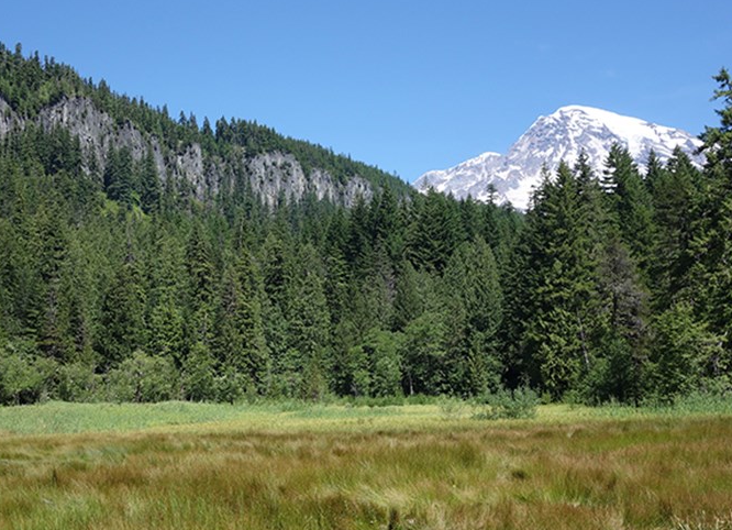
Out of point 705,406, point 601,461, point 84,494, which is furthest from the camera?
point 705,406

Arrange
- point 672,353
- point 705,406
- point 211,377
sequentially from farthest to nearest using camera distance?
point 211,377
point 672,353
point 705,406

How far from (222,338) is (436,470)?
68763 mm

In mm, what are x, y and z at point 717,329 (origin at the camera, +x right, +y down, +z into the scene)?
(16679, 3114, 28213)

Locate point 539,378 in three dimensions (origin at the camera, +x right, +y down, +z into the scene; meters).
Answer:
(16.18, 10.77, 54.62)

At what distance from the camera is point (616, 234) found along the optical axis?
5872 cm

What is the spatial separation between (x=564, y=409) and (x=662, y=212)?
120 feet

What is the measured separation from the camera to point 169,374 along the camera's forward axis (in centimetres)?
6324

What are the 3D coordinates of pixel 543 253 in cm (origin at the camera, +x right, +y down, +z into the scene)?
(1651, -99, 5486)

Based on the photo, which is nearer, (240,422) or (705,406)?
(705,406)

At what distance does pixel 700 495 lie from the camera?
5229 millimetres

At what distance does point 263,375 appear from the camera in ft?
245

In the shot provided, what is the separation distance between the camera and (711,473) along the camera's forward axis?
634cm

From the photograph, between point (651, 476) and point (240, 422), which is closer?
point (651, 476)

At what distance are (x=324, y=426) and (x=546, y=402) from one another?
2874 centimetres

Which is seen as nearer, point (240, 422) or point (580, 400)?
point (240, 422)

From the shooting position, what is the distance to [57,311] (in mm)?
74643

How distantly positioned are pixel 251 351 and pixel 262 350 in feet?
5.96

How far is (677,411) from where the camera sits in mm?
21791

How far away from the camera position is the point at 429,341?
71510 millimetres

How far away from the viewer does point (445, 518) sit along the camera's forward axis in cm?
478

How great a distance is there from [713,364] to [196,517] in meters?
29.3

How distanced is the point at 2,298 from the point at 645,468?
88.5 m
